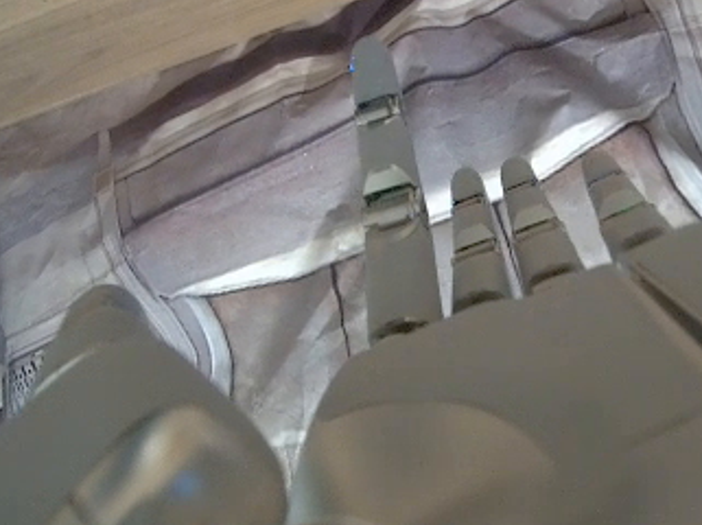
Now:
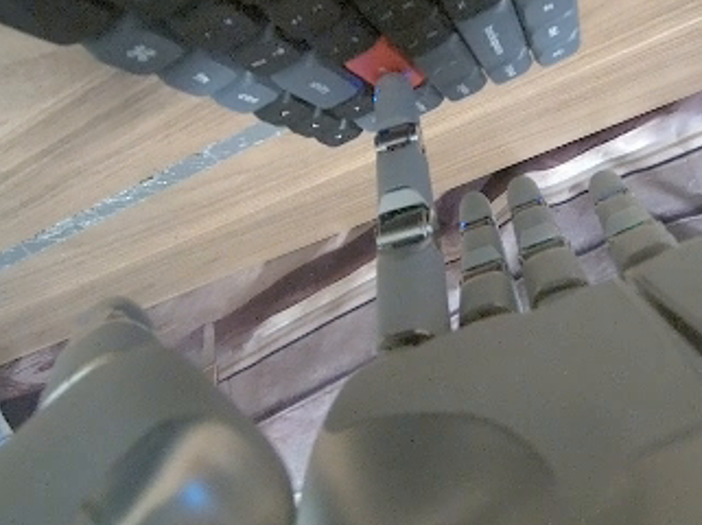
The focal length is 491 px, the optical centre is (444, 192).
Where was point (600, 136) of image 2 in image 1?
out of view
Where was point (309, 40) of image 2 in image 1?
out of view
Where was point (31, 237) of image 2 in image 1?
out of view
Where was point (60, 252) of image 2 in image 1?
out of view
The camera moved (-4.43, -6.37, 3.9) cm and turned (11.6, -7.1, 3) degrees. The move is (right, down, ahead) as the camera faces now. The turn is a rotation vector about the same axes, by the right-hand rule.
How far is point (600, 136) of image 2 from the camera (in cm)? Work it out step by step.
In image 1: out of view, so can't triangulate
Depth by eye: about 45.6 cm
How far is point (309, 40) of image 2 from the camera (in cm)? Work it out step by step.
In image 1: out of view, so can't triangulate
Depth by eye: about 13.0 cm
